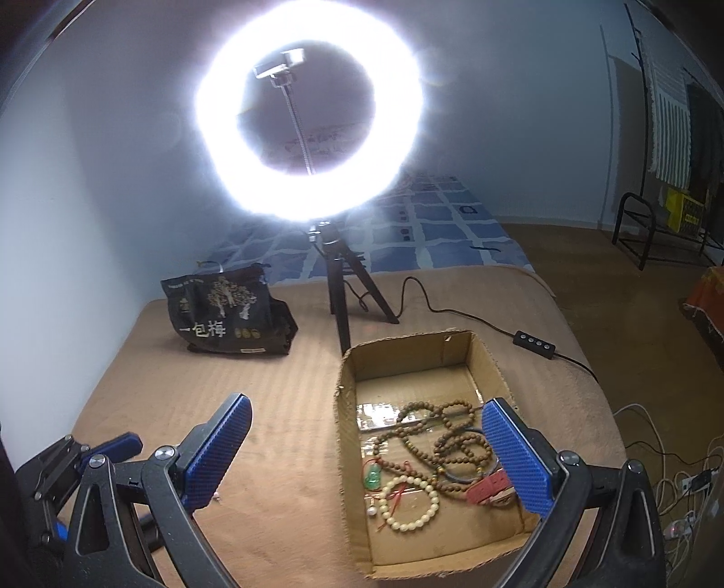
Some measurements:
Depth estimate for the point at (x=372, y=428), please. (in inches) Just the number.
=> 12.2
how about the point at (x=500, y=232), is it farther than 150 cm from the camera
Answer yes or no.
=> no
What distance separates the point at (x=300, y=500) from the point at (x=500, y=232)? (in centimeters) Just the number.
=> 79.8
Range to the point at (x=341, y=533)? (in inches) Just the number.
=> 8.6
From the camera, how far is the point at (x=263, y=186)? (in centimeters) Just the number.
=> 30.9
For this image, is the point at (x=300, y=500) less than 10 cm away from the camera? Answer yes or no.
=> no
